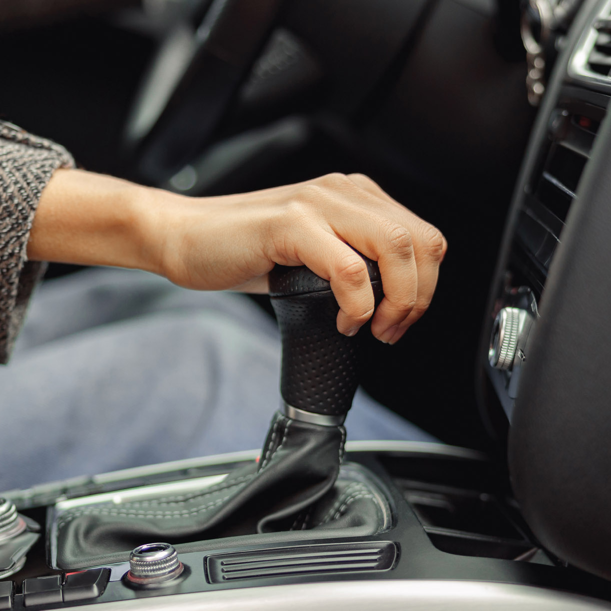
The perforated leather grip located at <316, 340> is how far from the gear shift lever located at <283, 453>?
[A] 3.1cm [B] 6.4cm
B
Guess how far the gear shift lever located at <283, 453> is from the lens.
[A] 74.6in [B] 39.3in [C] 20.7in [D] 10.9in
C
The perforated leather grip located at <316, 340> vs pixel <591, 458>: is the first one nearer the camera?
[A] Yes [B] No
B
